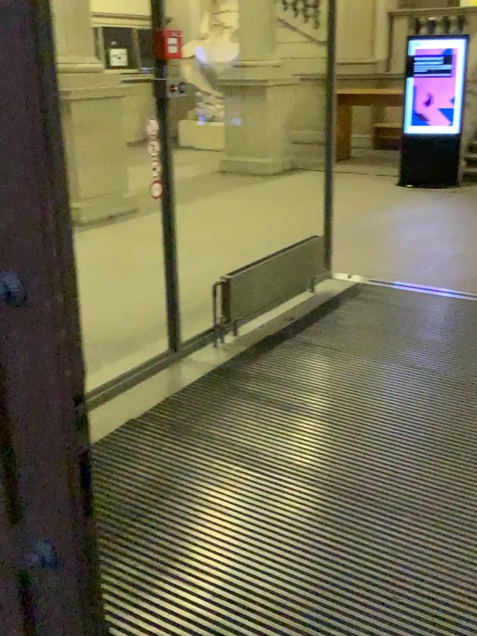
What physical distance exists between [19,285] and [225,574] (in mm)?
1491

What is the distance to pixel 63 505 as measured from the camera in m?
1.35

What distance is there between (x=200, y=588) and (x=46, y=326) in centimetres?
139

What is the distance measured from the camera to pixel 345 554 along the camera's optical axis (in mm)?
2480

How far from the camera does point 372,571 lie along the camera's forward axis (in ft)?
7.86

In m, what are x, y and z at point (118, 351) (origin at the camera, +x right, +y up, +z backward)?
(-0.68, -0.18, -4.16)

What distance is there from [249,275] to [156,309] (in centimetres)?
68

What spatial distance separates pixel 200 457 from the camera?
309 cm

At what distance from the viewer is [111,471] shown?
2.99 meters

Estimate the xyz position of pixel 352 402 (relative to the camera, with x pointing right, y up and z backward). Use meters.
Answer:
(0.54, -0.40, -3.52)

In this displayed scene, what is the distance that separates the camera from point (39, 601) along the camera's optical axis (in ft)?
4.92

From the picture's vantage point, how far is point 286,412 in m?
3.45

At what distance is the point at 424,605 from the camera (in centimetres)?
224

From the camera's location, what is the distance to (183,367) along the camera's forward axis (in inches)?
155

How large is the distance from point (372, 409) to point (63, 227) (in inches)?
98.6

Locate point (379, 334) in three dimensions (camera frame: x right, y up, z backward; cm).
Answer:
(84, -9, -433)
